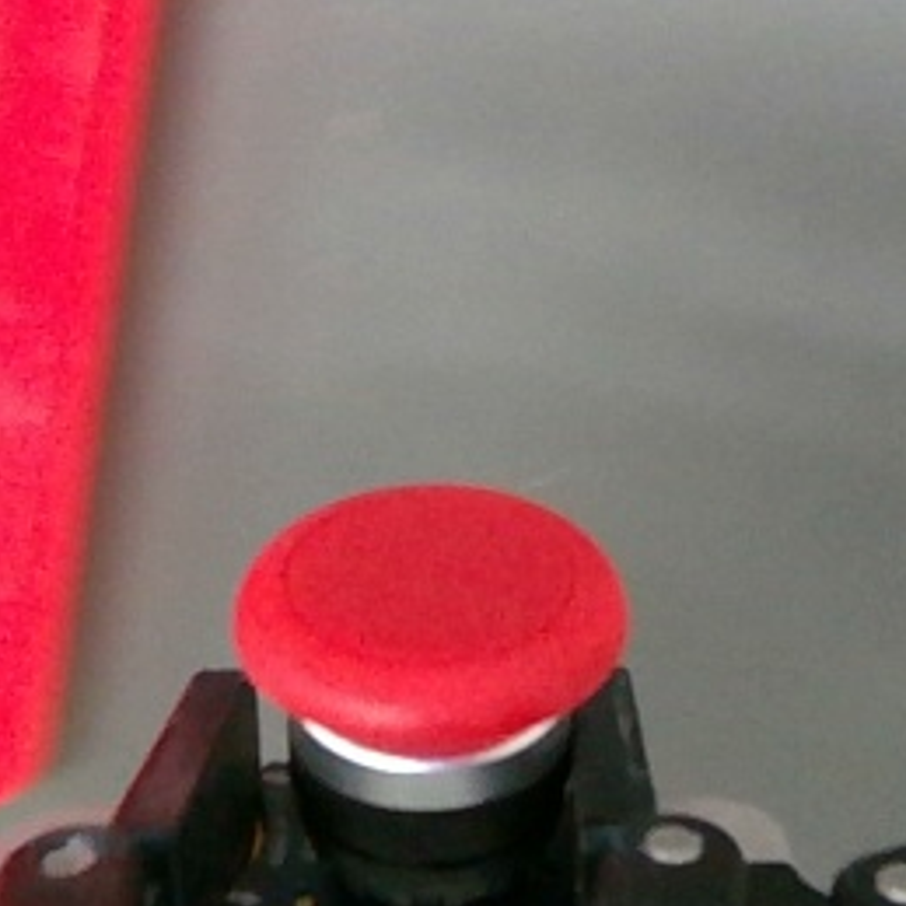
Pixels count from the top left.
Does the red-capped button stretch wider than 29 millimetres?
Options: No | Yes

Yes

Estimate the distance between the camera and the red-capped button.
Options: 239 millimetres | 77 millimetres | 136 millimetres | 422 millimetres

136 millimetres

